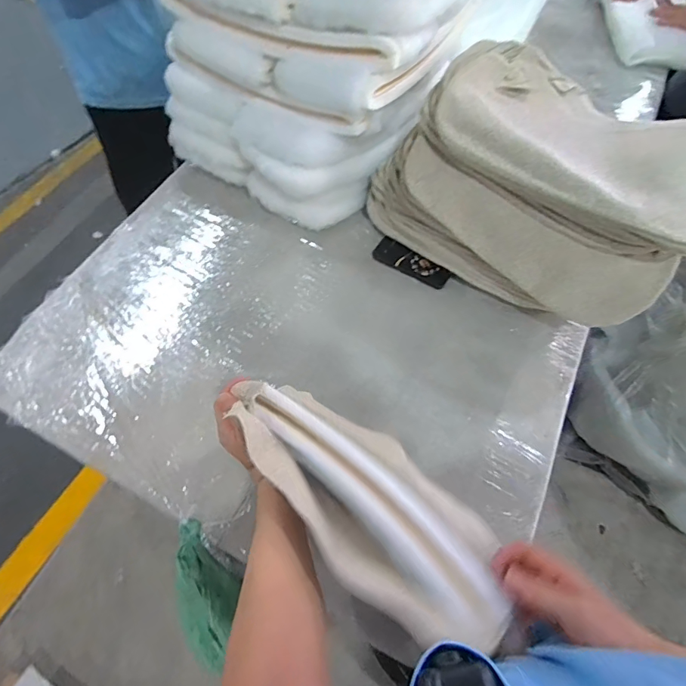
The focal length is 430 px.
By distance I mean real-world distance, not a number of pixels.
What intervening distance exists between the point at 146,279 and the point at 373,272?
0.483 m

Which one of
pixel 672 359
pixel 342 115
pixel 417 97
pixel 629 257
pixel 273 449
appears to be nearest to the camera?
pixel 273 449

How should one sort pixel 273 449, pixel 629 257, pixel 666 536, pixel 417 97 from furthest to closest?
pixel 666 536
pixel 417 97
pixel 629 257
pixel 273 449

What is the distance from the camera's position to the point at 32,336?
2.766 ft

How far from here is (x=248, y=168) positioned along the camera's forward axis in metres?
0.906

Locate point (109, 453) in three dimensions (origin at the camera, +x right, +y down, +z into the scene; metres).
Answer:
(-0.391, 0.185, 0.714)

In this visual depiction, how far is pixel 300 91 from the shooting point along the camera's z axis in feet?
2.449

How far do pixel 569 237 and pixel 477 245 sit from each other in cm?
13.9

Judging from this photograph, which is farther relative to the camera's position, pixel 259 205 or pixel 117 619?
pixel 117 619

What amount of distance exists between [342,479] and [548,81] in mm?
742

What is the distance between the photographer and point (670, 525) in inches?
48.79

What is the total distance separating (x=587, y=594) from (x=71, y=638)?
1.472 m

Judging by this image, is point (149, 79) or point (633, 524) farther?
point (633, 524)

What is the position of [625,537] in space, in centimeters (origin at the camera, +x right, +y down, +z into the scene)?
(86.0, 59.2, 129.7)

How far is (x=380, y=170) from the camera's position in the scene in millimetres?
869

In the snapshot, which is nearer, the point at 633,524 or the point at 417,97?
the point at 417,97

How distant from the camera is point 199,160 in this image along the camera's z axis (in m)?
0.990

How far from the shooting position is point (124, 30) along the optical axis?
37.48 inches

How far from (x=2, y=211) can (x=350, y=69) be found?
2.220m

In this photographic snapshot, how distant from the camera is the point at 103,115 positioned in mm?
1100

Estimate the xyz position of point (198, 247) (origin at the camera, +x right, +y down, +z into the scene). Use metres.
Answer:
(-0.322, -0.213, 0.948)

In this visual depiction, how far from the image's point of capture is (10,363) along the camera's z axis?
82.0 centimetres

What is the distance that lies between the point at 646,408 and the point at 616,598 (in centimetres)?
52.9
